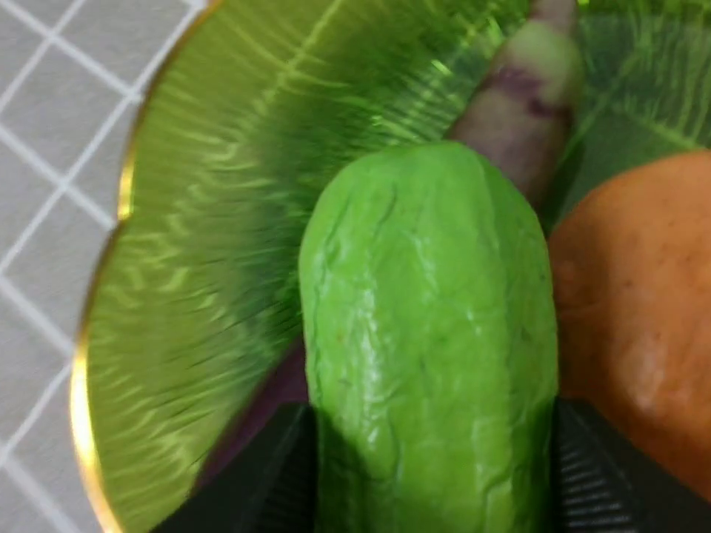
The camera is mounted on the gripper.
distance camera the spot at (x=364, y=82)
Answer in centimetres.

It's roughly 20.2 centimetres from the lens.

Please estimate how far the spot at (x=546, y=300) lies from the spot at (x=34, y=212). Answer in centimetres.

About 19.7 centimetres apart.

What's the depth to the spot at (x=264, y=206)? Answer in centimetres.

20.0 centimetres.

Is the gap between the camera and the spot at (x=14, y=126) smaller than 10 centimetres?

No.

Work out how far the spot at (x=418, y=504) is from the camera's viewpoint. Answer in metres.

It's 0.092 metres away.

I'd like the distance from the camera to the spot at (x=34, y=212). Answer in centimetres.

24.2 centimetres, roughly.

